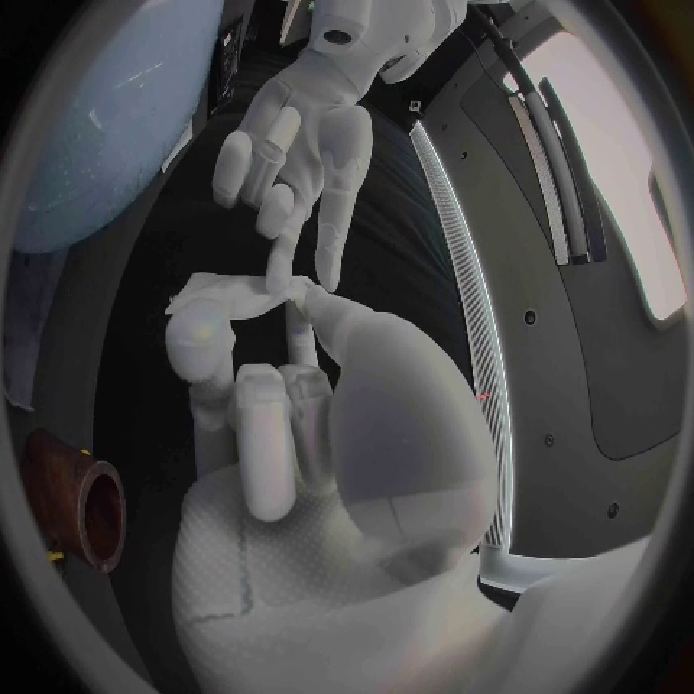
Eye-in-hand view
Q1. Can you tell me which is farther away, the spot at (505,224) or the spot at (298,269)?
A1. spot at (505,224)

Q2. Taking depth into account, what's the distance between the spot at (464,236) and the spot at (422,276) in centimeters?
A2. 66.2

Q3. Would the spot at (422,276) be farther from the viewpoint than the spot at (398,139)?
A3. no

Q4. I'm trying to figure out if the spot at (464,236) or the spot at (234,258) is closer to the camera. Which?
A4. spot at (234,258)

